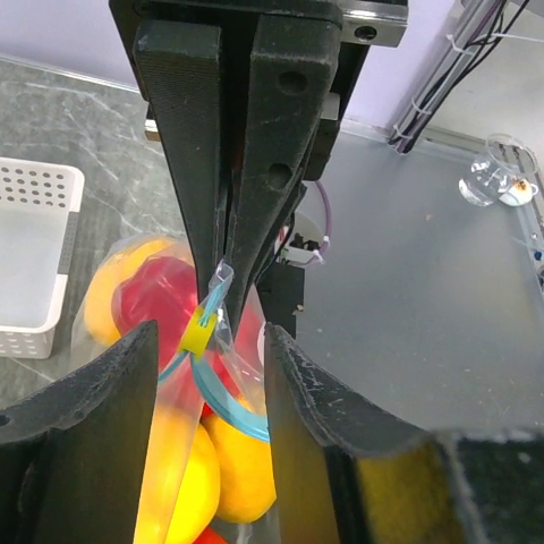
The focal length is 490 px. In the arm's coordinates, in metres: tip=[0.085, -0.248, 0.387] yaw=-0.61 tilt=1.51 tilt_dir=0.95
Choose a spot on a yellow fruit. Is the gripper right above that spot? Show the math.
Yellow fruit: pixel (247, 487)
Where the gripper would land: (203, 352)
Gap right in the image: about 0.052 m
Gap up in the image: about -0.009 m
Image right, in the arm's axes = (cos(yaw), sin(yaw)) = (cos(-0.61), sin(-0.61)) = (0.820, -0.573)
Image up, in the arm's axes = (-sin(yaw), cos(yaw)) = (0.573, 0.820)
Move = gap right * image right + gap up * image up = 0.052 * (0.820, -0.573) + (-0.009) * (0.573, 0.820) = (0.037, -0.037) m
Target = tip + move = (0.085, -0.248) + (0.037, -0.037) = (0.122, -0.285) m
Distance to move = sqrt(0.037^2 + (-0.037)^2) = 0.052 m
Lined up (within 0.02 m)? 0.052 >= 0.02, so no
